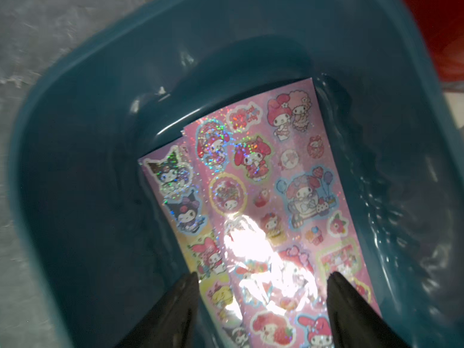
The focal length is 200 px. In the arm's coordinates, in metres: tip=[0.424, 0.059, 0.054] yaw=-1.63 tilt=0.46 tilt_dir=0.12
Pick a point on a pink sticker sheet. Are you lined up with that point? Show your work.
Pink sticker sheet: pixel (258, 145)
Spot straight below the gripper: (267, 251)
Gap right in the picture ≈ -0.006 m
Gap up in the picture ≈ 0.064 m
Picture right, in the arm's axes = (cos(yaw), sin(yaw)) = (cos(-1.63), sin(-1.63)) = (-0.059, -0.998)
Picture up, in the arm's axes = (-sin(yaw), cos(yaw)) = (0.998, -0.059)
Move = gap right · picture right + gap up · picture up = -0.006 · (-0.059, -0.998) + 0.064 · (0.998, -0.059) = (0.064, 0.002) m
Goal = tip + move = (0.424, 0.059) + (0.064, 0.002) = (0.488, 0.061) m
Distance to move = √(0.064² + 0.002²) = 0.064 m
Lined up (within 0.02 m)? 0.064 ≥ 0.02, so no
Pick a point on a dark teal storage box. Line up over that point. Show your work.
Dark teal storage box: pixel (218, 46)
Spot straight below the gripper: (267, 251)
Gap right in the picture ≈ -0.021 m
Gap up in the picture ≈ 0.104 m
Picture right, in the arm's axes = (cos(yaw), sin(yaw)) = (cos(-1.63), sin(-1.63)) = (-0.059, -0.998)
Picture up, in the arm's axes = (-sin(yaw), cos(yaw)) = (0.998, -0.059)
Move = gap right · picture right + gap up · picture up = -0.021 · (-0.059, -0.998) + 0.104 · (0.998, -0.059) = (0.105, 0.015) m
Goal = tip + move = (0.424, 0.059) + (0.105, 0.015) = (0.529, 0.074) m
Distance to move = √(0.105² + 0.015²) = 0.106 m
Lined up before the move (within 0.02 m)? 0.106 ≥ 0.02, so no
